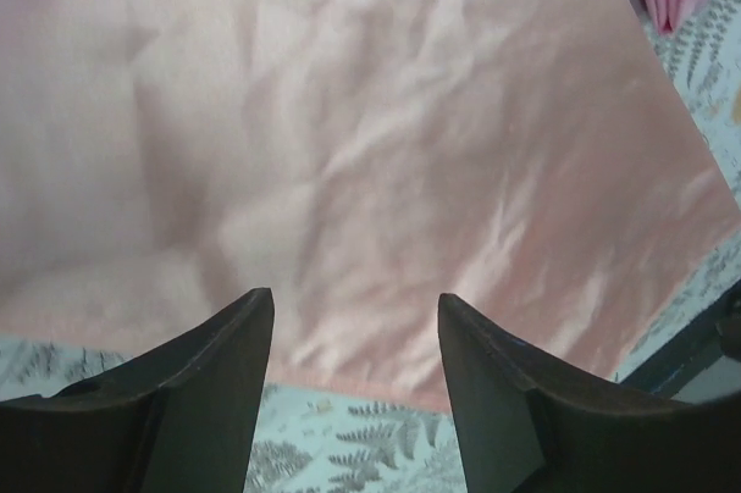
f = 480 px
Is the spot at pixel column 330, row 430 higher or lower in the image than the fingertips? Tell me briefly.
The spot at pixel column 330, row 430 is lower in the image.
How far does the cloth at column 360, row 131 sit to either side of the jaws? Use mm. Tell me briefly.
Best guess: 2 millimeters to the right.
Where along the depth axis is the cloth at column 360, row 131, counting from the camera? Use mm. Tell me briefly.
About 194 millimeters.
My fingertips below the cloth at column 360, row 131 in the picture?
Yes.
